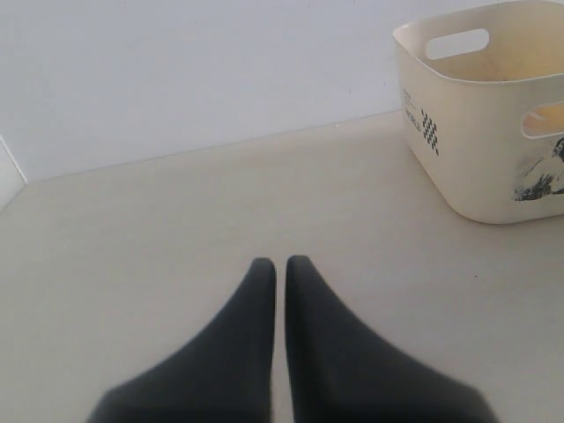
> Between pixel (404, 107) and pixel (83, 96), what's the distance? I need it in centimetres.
approximately 47 cm
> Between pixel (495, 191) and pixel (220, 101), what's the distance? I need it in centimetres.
approximately 42 cm
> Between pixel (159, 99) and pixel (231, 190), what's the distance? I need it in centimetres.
approximately 20 cm
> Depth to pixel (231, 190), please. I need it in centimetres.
approximately 58 cm
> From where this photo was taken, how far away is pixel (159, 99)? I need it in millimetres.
approximately 664 mm
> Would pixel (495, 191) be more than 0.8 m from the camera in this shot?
no
